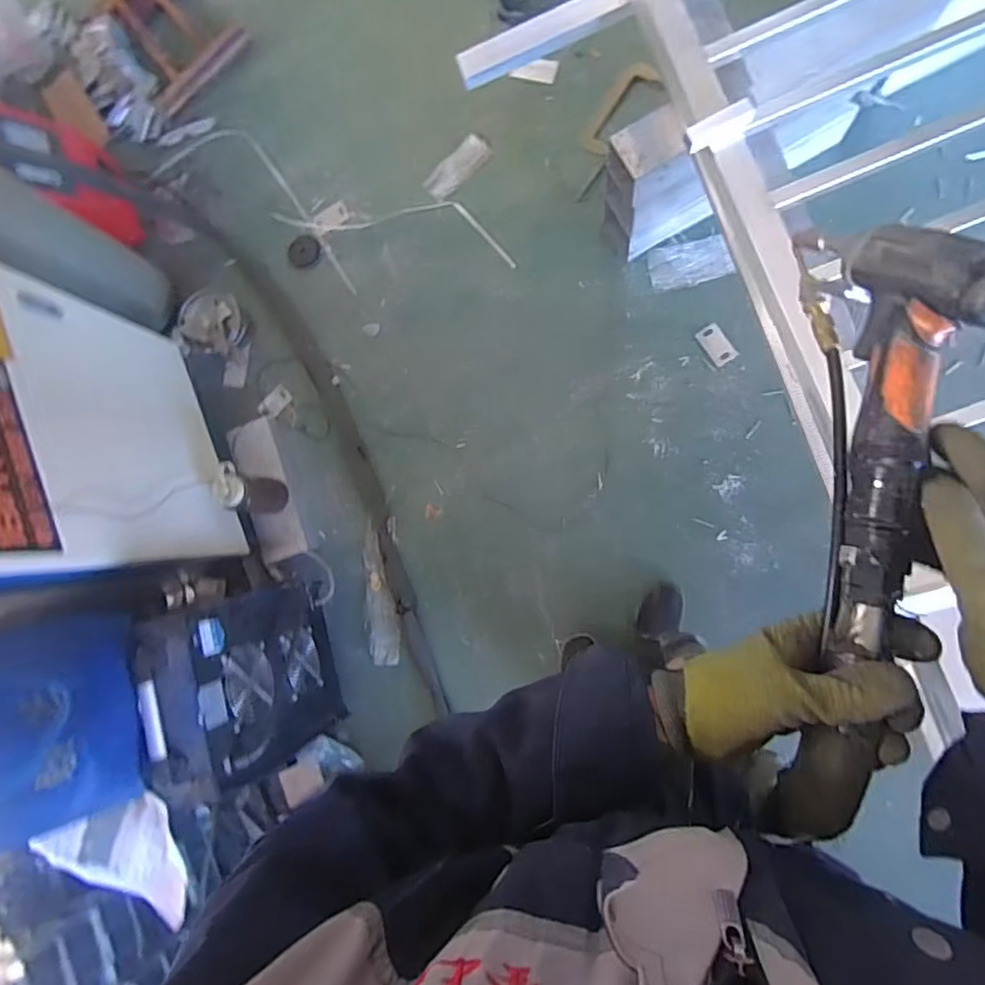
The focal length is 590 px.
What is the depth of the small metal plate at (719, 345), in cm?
132.3
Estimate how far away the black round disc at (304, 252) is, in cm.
142.8
